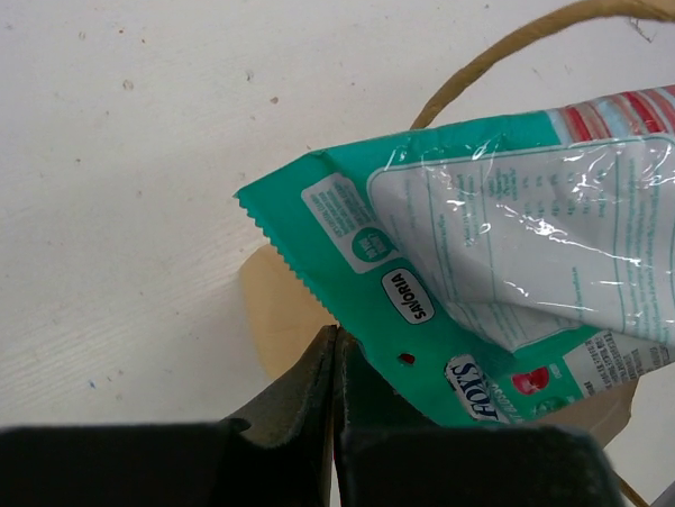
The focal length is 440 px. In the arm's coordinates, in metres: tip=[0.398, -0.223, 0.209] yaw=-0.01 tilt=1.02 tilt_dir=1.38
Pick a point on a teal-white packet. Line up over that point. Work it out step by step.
Teal-white packet: pixel (502, 243)
Going straight down, the gripper lands at: (276, 325)
Gap right in the image ≈ 0.020 m
Gap up in the image ≈ 0.019 m
Image right, in the arm's axes = (cos(yaw), sin(yaw)) = (cos(-0.01), sin(-0.01)) = (1.000, -0.010)
Image up, in the arm's axes = (-sin(yaw), cos(yaw)) = (0.010, 1.000)
Move = gap right × image right + gap up × image up = 0.020 × (1.000, -0.010) + 0.019 × (0.010, 1.000) = (0.020, 0.019) m
Target = tip + move = (0.398, -0.223) + (0.020, 0.019) = (0.418, -0.204) m
Distance to move = √(0.020² + 0.019²) = 0.028 m
Lined up before moving (within 0.02 m)? 0.028 ≥ 0.02, so no
